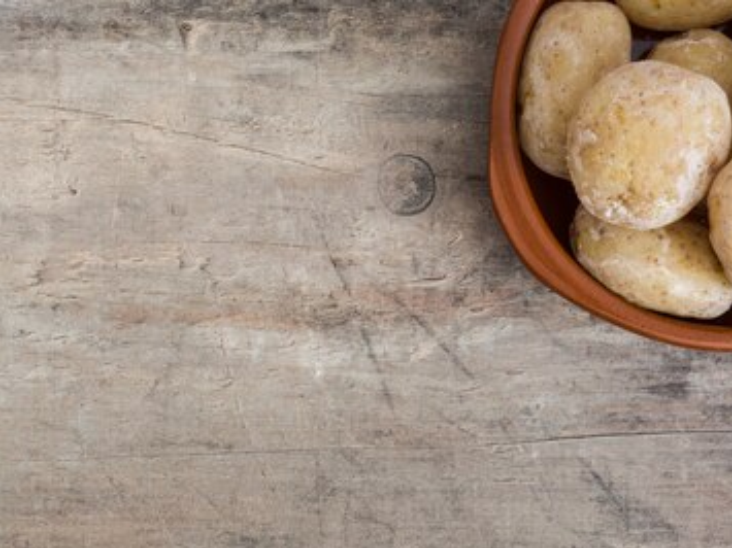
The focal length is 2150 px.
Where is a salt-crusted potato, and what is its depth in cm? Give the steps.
Pixel: (648, 143)
Edge pixels: (592, 213), (702, 75)
Size in the image = √((702 - 592)² + (213 - 75)²) = 176 px
Physical size ≈ 5.4 cm
Depth = focal length × physical size / size in the image = 2150 × 5.4 / 176 = 66.0 cm
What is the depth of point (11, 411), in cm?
73.3
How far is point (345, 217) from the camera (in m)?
0.735
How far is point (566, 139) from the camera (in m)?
0.685
